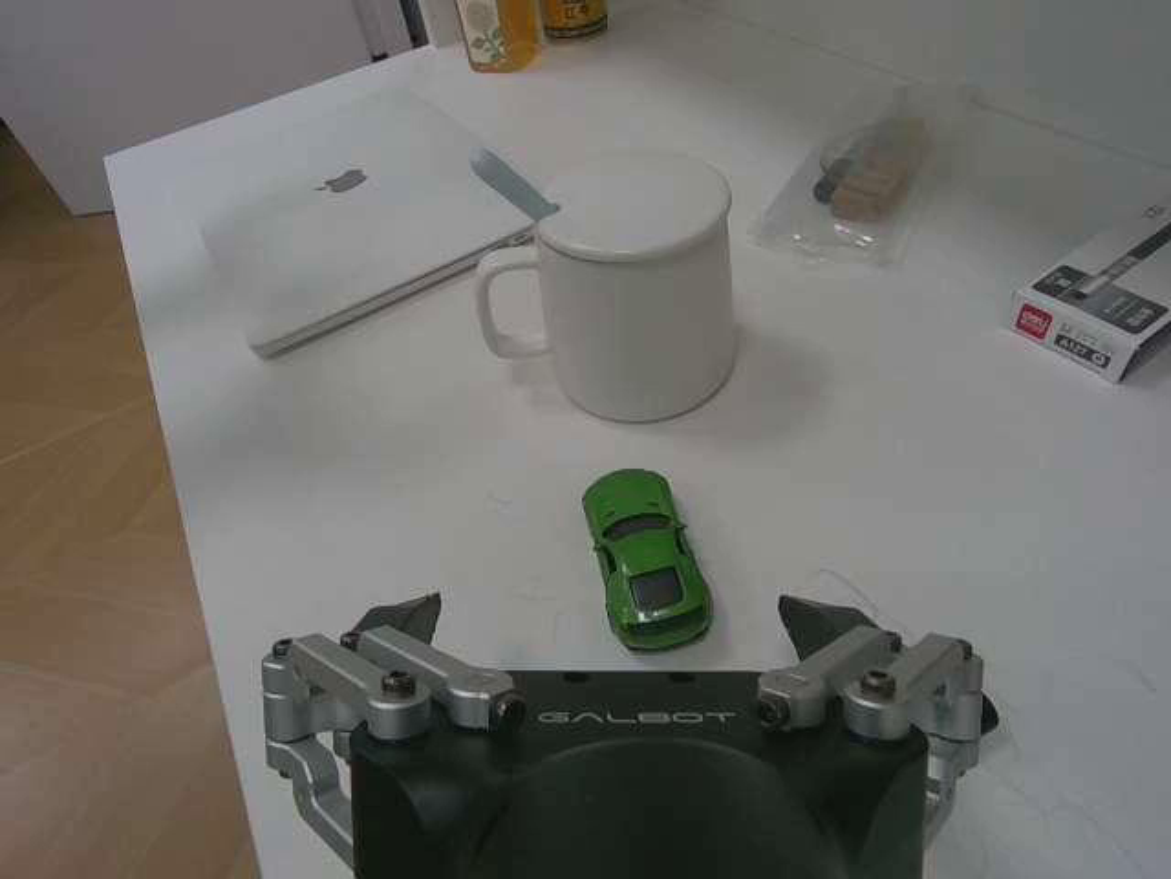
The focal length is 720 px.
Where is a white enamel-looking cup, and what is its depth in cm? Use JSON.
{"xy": [632, 282], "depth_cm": 28.9}
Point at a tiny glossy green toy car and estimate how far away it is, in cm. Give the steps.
Pixel: (644, 559)
Edge pixels: (600, 572), (690, 546)
Apparent size = √((690 − 600)² + (572 − 546)²) = 94 px
True size ≈ 3.6 cm
Depth = focal length × true size ÷ apparent size = 720 × 3.6 ÷ 94 = 27.6 cm
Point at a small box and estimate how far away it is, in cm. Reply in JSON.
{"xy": [1107, 299], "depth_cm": 32.6}
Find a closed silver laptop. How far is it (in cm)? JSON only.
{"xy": [357, 206], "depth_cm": 50.7}
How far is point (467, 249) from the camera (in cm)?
44.9
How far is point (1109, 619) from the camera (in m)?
0.252
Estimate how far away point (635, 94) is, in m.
0.599
